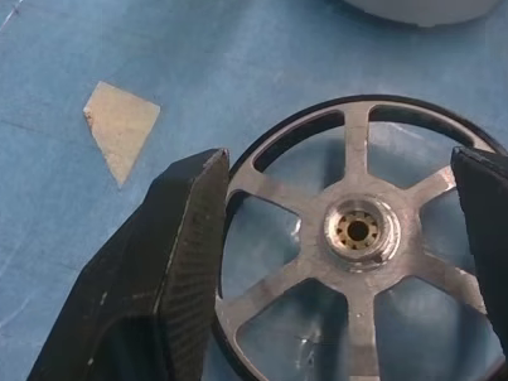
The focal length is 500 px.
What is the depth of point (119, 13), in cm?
17.9
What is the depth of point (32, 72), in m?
0.165
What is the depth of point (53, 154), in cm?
15.1
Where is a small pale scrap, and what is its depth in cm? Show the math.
Location: (120, 116)
Endpoints: (87, 120), (142, 147)
Apparent size = √((142 - 87)² + (147 - 120)²) = 61 px
Physical size ≈ 2.0 cm
Distance = focal length · physical size / apparent size = 500 · 2.0 / 61 = 16.4 cm
